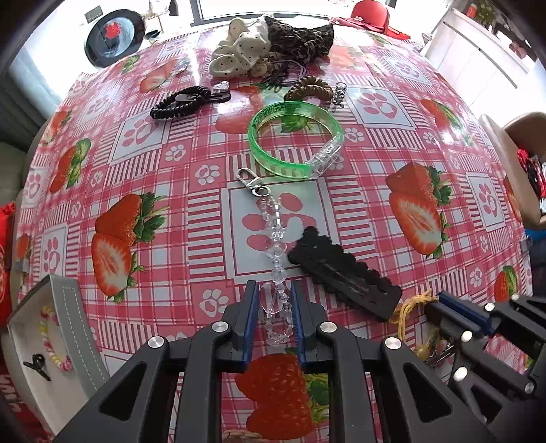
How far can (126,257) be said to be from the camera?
13.3cm

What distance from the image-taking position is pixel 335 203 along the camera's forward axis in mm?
146

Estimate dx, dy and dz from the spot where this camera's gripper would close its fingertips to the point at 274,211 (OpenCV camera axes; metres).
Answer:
(0.000, -0.050, 0.013)

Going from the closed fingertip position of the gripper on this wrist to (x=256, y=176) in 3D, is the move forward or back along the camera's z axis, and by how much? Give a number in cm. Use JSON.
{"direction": "forward", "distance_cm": 2.1}

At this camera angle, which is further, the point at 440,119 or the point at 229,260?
the point at 440,119

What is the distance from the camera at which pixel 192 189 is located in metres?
0.15

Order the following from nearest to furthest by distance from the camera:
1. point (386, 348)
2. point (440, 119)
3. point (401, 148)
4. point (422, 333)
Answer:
point (386, 348), point (422, 333), point (401, 148), point (440, 119)

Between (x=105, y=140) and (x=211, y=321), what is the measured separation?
0.766 feet

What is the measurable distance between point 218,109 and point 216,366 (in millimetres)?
203

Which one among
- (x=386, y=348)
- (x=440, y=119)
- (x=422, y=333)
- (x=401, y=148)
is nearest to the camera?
(x=386, y=348)

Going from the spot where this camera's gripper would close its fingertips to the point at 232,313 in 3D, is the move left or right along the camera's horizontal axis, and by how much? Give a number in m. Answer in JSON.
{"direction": "left", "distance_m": 0.019}

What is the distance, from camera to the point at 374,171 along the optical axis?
15.5 cm

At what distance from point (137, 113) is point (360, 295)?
28.7 centimetres

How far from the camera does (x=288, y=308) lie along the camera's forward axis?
0.13m

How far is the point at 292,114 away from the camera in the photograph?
171mm

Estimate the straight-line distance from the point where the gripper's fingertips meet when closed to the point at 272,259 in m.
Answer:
0.02

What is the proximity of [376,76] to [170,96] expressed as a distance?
0.846 ft

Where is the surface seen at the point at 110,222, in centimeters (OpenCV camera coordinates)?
(-14.2, -0.9, 14.1)

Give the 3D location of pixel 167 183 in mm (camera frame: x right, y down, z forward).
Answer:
(-86, -39, 150)

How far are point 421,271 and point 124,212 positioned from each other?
0.797 feet

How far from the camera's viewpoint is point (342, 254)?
13.0cm

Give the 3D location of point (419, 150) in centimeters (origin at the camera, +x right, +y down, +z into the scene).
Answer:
(14.5, -8.2, 16.4)

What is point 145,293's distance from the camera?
4.97 inches

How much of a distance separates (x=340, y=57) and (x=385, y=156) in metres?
0.19

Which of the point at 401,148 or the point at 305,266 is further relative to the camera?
the point at 401,148

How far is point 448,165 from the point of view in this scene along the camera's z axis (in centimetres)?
16.0

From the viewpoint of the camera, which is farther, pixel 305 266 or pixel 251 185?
pixel 251 185
